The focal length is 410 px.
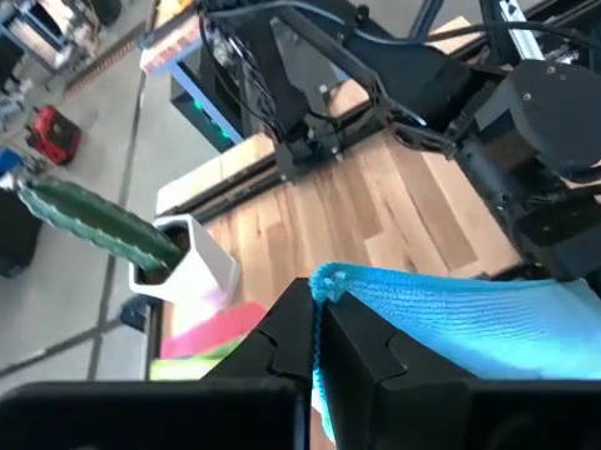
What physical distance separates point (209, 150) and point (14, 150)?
2816 mm

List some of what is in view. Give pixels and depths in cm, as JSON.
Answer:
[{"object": "towel", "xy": [331, 281], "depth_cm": 10.0}]

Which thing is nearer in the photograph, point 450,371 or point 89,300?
point 450,371

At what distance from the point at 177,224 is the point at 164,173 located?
2.279m

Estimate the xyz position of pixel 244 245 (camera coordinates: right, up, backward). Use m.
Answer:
(-0.104, -0.038, -0.748)

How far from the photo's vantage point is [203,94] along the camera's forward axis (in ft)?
5.623

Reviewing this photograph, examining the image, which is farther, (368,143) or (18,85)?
(18,85)

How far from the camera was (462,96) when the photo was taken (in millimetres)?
340

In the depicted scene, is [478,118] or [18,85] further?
[18,85]

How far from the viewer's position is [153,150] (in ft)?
9.920

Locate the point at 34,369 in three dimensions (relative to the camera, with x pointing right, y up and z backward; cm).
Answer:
(-157.9, -85.8, -230.4)

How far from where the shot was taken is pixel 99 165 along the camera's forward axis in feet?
11.006

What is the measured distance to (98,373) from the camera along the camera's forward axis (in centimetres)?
203.2

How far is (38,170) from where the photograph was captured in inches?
153.19

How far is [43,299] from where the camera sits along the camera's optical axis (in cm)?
268.3

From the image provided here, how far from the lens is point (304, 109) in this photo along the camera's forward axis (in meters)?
0.671

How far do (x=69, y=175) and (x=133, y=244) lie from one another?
3.550 metres

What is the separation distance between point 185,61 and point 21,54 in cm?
423.1
